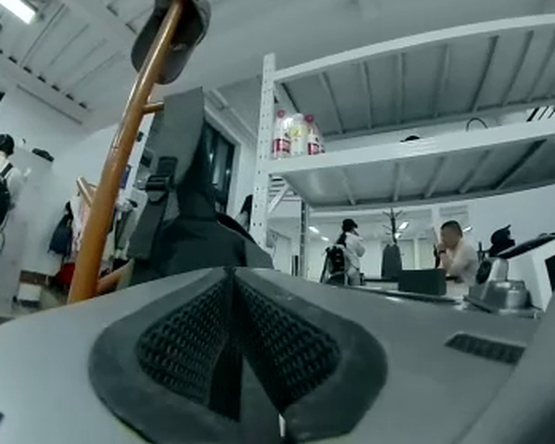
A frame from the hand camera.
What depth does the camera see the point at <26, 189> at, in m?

About 2.02 m.

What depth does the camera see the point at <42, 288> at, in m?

About 2.30 m.

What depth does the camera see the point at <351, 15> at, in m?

About 1.44 m.

